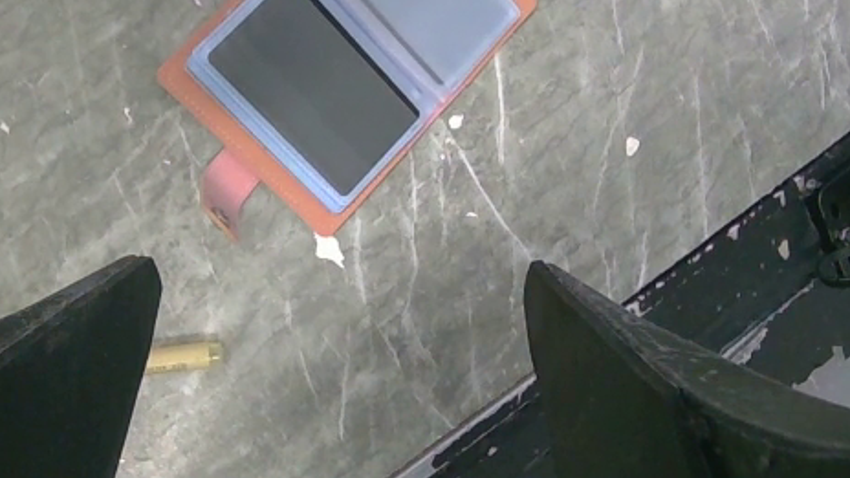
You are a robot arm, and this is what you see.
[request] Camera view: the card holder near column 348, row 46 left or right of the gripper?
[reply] Left
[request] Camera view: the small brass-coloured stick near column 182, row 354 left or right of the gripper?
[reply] Left
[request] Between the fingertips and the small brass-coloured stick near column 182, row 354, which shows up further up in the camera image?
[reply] The fingertips
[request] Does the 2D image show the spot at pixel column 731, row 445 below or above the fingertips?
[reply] Below
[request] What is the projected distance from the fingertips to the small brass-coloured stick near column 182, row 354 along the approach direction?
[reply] 5.9 cm
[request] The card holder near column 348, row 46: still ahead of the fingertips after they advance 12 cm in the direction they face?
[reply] Yep
